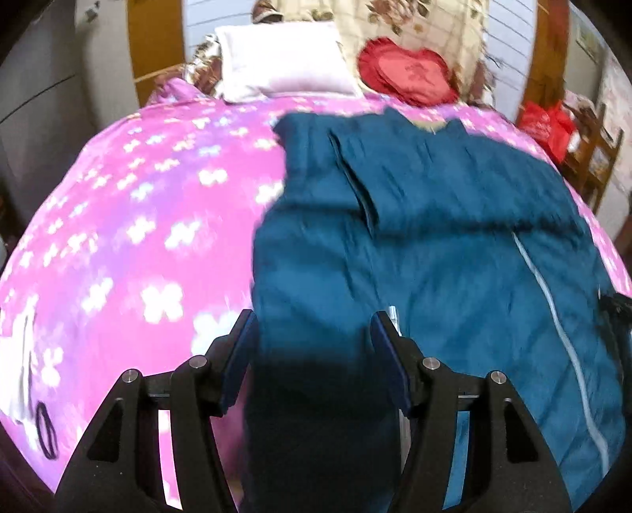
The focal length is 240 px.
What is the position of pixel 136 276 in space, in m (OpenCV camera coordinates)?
(-0.159, 0.016, 0.178)

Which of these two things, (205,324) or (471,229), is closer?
(205,324)

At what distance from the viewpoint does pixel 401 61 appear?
2.290 feet

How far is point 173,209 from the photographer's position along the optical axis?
23.8cm

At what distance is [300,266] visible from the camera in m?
0.158

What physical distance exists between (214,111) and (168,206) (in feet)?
1.310

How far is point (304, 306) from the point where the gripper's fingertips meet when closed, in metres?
0.014

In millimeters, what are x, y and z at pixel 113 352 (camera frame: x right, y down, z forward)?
(-153, 73, 130)

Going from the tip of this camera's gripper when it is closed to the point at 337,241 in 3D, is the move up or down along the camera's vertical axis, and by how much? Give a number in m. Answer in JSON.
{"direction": "up", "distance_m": 0.047}

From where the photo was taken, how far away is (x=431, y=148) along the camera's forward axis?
209 millimetres

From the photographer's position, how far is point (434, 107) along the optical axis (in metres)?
0.724

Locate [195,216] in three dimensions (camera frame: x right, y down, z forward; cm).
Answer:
(-12.2, -4.4, 23.1)

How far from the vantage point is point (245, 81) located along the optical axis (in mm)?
527

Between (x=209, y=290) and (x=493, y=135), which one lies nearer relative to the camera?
(x=209, y=290)

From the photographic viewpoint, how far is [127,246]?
20.1 centimetres

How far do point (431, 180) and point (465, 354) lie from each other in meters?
0.142

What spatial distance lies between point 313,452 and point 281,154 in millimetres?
338

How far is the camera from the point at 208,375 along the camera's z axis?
0.228ft

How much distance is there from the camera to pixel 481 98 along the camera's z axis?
0.719 metres

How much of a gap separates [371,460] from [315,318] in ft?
0.289

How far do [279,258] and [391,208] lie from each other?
8.9 cm

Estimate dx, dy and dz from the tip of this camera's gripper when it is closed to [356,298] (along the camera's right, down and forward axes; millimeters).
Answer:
(28, -10, 19)

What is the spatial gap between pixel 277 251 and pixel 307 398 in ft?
0.316

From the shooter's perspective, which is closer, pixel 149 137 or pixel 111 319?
pixel 111 319

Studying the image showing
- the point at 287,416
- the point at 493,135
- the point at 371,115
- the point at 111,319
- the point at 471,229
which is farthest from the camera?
the point at 493,135

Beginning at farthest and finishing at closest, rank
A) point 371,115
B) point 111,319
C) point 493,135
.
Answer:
point 493,135
point 371,115
point 111,319

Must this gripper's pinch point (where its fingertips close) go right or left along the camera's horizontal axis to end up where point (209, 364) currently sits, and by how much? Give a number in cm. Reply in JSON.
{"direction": "left", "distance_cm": 3.5}
